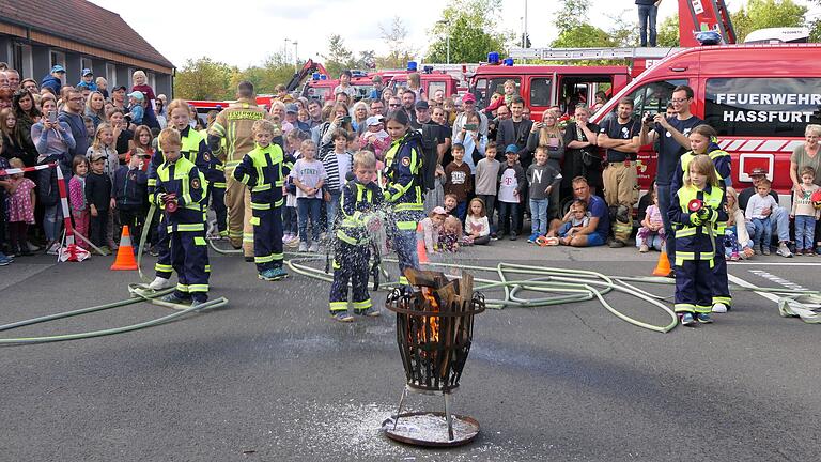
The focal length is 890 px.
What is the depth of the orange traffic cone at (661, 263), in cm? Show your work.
Endpoints: (664, 247), (653, 275)
Physical size ≈ 35.9 cm
Size in pixels = √((664 − 653)² + (275 − 247)²) = 30 px
Depth = focal length × physical size ÷ size in pixels = 890 × 35.9 ÷ 30 = 1065.0 cm
